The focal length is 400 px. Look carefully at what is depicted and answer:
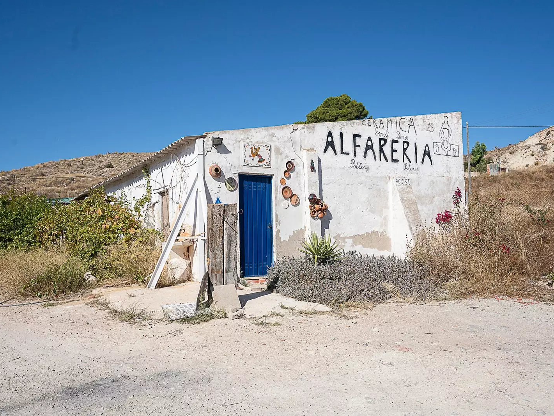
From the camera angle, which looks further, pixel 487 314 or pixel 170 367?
pixel 487 314

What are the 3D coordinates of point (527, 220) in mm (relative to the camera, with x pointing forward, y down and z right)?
(8272, 258, 5264)

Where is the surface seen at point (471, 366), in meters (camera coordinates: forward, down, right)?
(3.59, 1.44, 1.77)

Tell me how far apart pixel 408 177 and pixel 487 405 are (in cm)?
830

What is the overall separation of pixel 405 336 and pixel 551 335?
1.68 metres

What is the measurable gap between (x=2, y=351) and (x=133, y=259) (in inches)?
165

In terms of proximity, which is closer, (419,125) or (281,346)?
(281,346)

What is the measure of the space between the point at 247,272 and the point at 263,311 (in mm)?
2546

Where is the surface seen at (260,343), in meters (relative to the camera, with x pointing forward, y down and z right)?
(4.39, 1.49, -0.18)

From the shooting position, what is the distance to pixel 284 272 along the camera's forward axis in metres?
7.03

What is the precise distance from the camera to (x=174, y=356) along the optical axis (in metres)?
4.00

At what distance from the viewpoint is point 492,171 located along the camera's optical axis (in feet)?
98.0

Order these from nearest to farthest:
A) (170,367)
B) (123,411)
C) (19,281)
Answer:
1. (123,411)
2. (170,367)
3. (19,281)

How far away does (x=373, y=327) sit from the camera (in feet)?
16.2

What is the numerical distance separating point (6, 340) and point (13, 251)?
22.1 feet

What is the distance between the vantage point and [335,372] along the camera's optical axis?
11.6ft

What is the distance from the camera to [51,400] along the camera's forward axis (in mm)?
3050

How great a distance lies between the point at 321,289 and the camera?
6.40 m

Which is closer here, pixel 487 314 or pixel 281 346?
pixel 281 346

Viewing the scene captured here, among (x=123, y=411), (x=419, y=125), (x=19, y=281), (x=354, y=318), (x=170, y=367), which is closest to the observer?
(x=123, y=411)

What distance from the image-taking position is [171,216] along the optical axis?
31.0ft

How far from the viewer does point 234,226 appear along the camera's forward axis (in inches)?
244

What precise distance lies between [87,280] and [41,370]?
466cm
